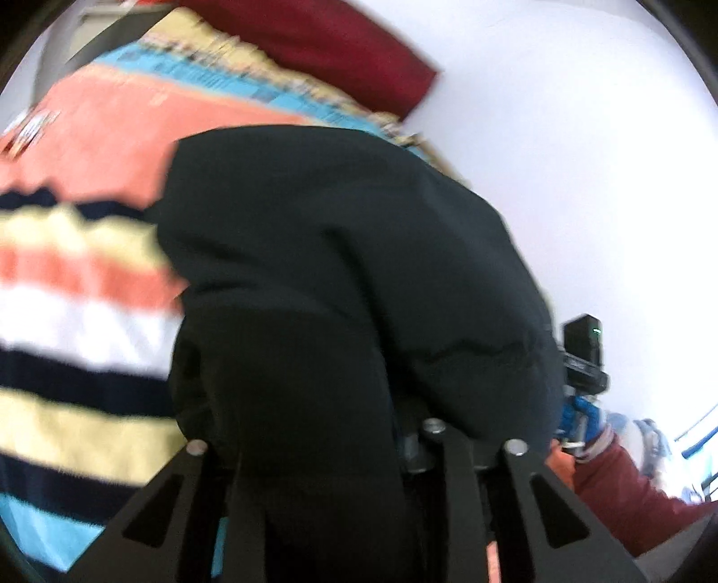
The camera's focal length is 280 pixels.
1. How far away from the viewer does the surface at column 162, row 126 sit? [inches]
Around 11.9 in.
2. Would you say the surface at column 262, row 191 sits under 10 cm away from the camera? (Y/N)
Y
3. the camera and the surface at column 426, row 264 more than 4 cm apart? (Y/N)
Y
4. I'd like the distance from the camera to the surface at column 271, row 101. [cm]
It's about 69.5 cm away.
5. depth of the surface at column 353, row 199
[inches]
It's 3.4 in away.
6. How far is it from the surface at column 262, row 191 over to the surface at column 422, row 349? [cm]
About 7.4 cm, straight-line.
